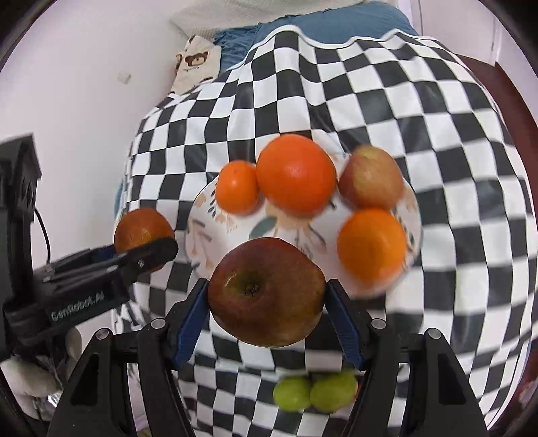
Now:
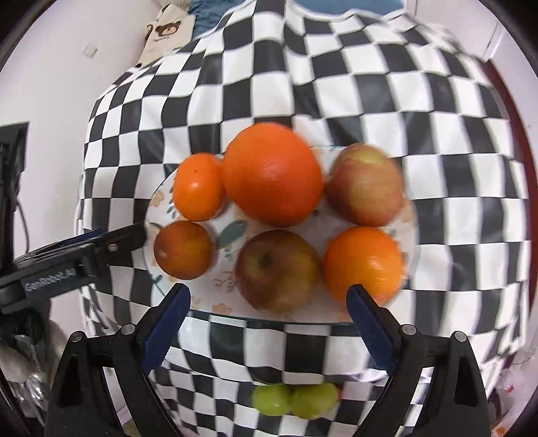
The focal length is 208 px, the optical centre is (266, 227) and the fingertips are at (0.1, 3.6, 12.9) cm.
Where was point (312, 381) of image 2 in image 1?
[333, 366]
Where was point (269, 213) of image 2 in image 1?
[293, 207]
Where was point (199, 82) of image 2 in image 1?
[235, 106]
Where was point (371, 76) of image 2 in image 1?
[372, 92]
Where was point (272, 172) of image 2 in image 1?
[295, 174]
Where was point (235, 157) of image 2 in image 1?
[266, 164]
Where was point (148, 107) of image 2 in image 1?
[193, 126]
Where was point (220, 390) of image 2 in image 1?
[242, 387]
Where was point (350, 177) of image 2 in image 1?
[357, 172]
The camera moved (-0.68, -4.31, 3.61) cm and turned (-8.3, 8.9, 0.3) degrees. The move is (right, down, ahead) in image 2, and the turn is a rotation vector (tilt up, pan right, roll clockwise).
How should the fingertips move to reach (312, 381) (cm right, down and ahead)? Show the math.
Match in image 1: (333, 366)
Lens distortion: too large to triangulate
Estimated depth ≈ 17.7 cm
Right of the camera ≈ 4.9 cm
Down from the camera ≈ 16.8 cm
From the fingertips = (right, down, depth) - fingertips = (4.9, 16.8, 17.7) - (0.1, 3.6, 12.9) = (4.8, 13.2, 4.8) cm
Would the fingertips close on that exact spot? no
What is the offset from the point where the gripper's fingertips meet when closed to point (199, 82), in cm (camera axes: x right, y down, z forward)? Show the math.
Match in image 1: (235, 106)
Lens distortion: too large to triangulate
Estimated depth ≈ 19.2 cm
Right of the camera ≈ -7.9 cm
Down from the camera ≈ -17.2 cm
From the fingertips = (right, down, depth) - fingertips = (-7.9, -17.2, 19.2) - (0.1, 3.6, 12.9) = (-8.0, -20.8, 6.3) cm
Would the fingertips close on that exact spot? no
